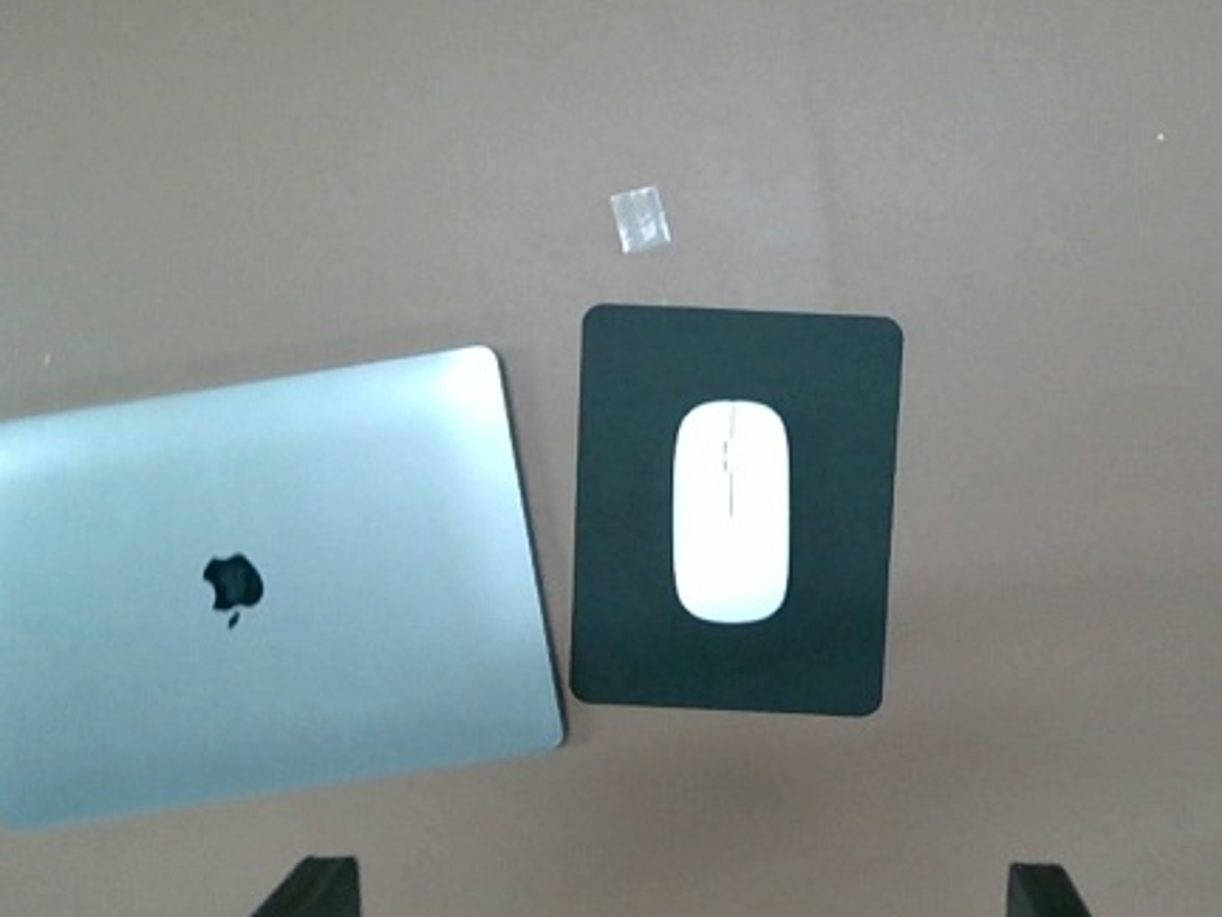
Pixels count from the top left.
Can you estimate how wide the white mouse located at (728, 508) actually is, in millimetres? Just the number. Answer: 58
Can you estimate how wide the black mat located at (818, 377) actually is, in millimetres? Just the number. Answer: 161
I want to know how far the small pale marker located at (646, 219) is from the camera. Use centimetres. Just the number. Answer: 55.0
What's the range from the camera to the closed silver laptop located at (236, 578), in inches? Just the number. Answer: 22.0
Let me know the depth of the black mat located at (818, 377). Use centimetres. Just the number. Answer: 55.7
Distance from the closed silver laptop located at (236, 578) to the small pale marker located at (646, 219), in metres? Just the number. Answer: 0.278
